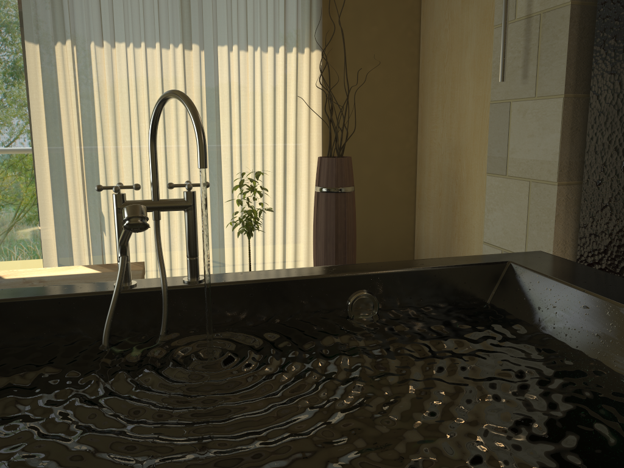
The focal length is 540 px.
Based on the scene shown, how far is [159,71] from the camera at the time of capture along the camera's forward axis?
3.26 meters

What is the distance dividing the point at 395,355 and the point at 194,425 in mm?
473

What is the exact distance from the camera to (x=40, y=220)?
3.22 meters

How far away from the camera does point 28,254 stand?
3431 mm

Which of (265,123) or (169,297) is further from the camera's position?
(265,123)

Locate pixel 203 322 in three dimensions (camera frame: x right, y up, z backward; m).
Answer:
(-0.27, -0.24, -1.34)

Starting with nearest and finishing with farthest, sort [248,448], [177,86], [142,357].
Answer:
[248,448] → [142,357] → [177,86]

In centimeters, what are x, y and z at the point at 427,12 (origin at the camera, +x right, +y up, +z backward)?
(76, 140, -354)

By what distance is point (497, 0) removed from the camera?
225 cm

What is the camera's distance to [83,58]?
10.3ft

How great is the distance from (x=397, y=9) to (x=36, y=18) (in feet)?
7.21

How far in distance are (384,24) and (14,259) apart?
9.29 feet

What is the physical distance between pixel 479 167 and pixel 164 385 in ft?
7.93

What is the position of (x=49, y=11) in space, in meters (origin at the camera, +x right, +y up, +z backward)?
(-1.48, 1.21, -3.05)

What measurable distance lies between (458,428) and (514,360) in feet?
1.07

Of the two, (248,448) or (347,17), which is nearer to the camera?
(248,448)

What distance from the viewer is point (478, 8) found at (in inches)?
117

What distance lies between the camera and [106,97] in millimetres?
3192

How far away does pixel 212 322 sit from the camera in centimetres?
134

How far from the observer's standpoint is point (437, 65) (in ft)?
11.3

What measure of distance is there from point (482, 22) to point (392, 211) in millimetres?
1390

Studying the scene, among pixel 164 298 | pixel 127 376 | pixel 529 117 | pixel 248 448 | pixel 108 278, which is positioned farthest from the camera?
pixel 108 278

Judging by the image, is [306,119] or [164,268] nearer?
[164,268]
